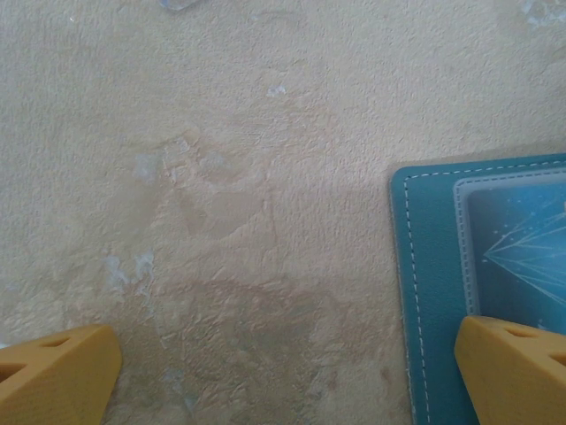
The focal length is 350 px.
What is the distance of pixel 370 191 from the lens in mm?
102

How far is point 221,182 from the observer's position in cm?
10.0

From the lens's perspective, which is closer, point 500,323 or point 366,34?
point 500,323

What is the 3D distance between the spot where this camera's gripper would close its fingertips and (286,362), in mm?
9

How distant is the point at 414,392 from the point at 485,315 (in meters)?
0.03

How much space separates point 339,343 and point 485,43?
0.335 feet

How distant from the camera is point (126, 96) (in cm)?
10.2

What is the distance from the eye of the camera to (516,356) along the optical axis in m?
0.07

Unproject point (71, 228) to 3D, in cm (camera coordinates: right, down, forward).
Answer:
(-6.0, 0.5, 9.8)

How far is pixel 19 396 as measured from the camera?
0.06m

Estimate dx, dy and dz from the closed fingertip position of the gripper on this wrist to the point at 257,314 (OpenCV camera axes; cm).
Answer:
(-0.7, -0.5, 0.4)

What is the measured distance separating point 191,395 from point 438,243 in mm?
80

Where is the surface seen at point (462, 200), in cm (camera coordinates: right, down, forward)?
(5.1, -0.3, 9.6)

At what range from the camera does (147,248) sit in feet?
0.32

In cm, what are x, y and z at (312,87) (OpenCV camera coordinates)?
(1.0, -3.7, 10.4)

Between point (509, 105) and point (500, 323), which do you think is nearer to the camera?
point (500, 323)

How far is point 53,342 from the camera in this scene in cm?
8.2

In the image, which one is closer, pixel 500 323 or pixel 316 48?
pixel 500 323

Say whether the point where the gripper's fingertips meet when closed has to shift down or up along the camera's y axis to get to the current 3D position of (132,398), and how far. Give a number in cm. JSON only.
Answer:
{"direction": "down", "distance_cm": 1.8}

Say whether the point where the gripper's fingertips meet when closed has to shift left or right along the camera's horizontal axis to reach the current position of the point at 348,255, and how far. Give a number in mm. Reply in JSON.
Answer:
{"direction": "right", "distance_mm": 19}

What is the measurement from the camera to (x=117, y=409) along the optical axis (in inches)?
3.70

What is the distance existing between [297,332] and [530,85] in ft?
0.34

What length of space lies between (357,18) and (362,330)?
9.4cm

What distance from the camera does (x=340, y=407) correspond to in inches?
3.78

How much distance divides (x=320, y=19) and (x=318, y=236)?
0.219ft
